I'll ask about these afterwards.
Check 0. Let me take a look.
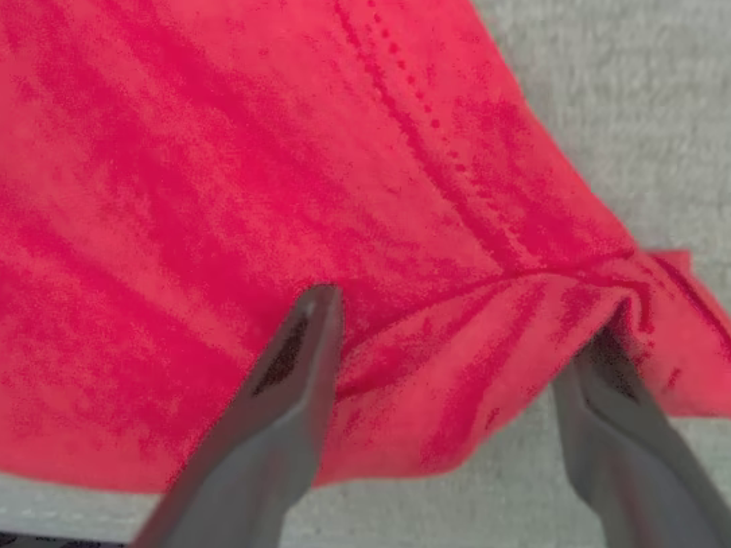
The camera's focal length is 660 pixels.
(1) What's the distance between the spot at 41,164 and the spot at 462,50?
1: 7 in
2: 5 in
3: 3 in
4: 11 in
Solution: 3
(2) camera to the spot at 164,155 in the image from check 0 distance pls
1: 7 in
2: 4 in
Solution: 2
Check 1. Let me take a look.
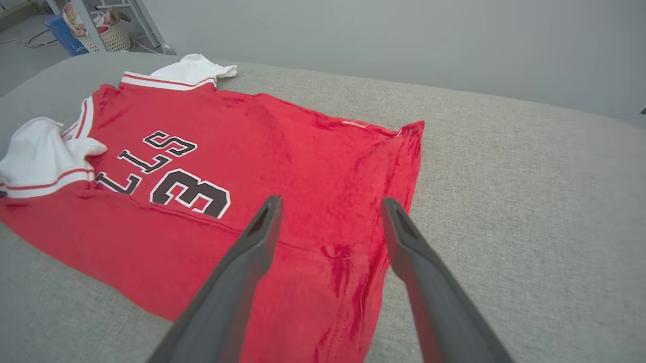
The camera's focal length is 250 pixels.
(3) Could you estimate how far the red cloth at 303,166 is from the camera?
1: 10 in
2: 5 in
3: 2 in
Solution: 1
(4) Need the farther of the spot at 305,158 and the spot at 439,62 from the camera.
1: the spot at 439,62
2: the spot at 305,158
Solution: 1
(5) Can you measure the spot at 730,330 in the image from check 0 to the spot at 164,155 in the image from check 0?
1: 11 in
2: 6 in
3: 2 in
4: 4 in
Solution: 4
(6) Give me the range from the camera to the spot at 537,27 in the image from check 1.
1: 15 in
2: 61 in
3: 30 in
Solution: 1
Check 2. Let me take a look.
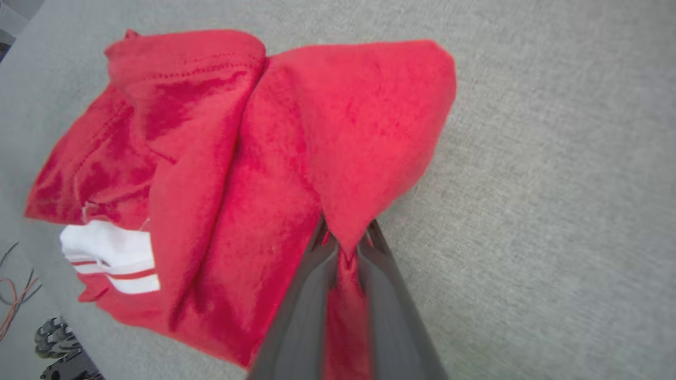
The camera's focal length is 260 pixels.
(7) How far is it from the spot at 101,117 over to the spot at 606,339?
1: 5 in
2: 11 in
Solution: 2
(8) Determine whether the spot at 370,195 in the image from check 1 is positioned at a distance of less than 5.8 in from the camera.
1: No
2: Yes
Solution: 1
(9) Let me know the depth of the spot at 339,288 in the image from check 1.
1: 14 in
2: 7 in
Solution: 2
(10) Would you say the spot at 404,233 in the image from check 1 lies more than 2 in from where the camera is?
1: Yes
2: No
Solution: 1
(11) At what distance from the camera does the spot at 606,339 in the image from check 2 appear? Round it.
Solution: 4 in
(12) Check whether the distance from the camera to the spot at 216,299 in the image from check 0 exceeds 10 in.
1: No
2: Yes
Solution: 1
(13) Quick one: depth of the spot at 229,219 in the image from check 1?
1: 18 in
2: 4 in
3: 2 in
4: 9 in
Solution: 4
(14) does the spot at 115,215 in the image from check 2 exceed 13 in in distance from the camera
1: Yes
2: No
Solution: 2
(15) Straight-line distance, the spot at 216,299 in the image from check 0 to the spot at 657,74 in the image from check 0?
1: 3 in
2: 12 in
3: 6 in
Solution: 1
